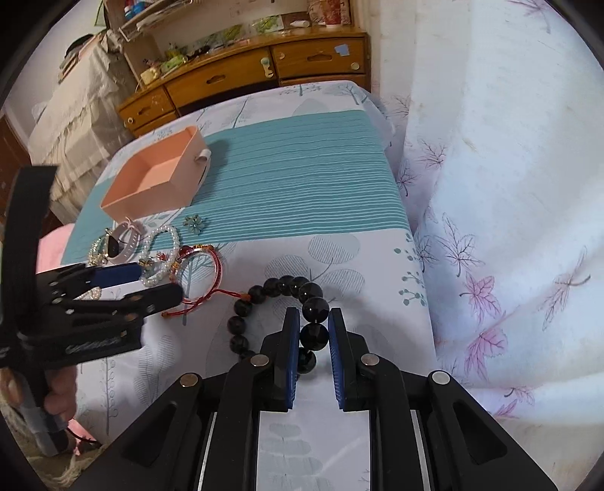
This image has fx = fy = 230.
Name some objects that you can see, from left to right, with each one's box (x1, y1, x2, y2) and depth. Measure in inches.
pink plastic box: [101, 126, 211, 222], 12.1 in
wooden drawer cabinet: [119, 87, 175, 132], 28.0 in
wooden drawer cabinet: [133, 111, 178, 137], 31.3 in
red string bracelet: [162, 244, 250, 317], 8.9 in
wooden drawer cabinet: [166, 48, 276, 107], 25.1 in
wooden drawer cabinet: [280, 74, 370, 91], 27.2 in

